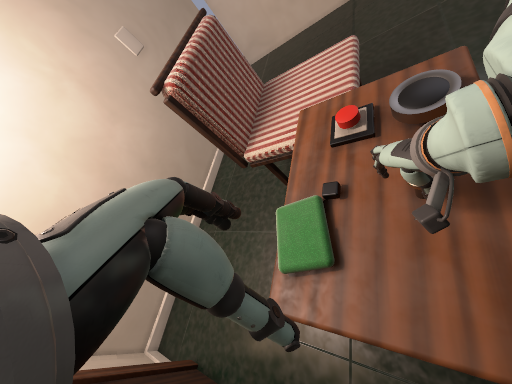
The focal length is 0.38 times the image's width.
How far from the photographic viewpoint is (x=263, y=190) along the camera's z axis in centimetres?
179.3

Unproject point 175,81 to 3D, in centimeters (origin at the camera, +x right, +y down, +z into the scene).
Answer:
(-38.9, -53.4, 100.2)

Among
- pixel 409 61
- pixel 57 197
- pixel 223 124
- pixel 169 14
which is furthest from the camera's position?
pixel 169 14

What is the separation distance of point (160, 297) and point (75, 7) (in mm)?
2345

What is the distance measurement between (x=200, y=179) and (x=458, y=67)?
2078 millimetres

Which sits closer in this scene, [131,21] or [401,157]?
[401,157]

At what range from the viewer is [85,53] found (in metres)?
1.556

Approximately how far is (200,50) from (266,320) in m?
1.373

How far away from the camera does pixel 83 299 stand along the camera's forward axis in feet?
0.151

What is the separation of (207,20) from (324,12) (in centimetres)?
209.5

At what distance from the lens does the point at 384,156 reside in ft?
0.981

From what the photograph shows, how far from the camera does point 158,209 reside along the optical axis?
0.265 ft

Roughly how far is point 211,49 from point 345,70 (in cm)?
76.7

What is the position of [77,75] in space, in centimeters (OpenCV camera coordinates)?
(-129.4, -84.5, 150.2)

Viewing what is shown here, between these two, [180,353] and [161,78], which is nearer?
[161,78]

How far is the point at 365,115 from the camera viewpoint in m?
0.490

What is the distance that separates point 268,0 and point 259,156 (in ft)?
8.165

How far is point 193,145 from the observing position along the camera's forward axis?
2217 mm

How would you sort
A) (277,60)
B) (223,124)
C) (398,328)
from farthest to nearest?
(277,60) > (223,124) > (398,328)

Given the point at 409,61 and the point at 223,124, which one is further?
the point at 409,61

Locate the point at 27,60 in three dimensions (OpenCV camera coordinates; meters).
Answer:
(-1.446, -0.832, 1.311)

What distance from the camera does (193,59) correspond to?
1.096 m

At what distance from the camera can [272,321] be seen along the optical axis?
95 millimetres
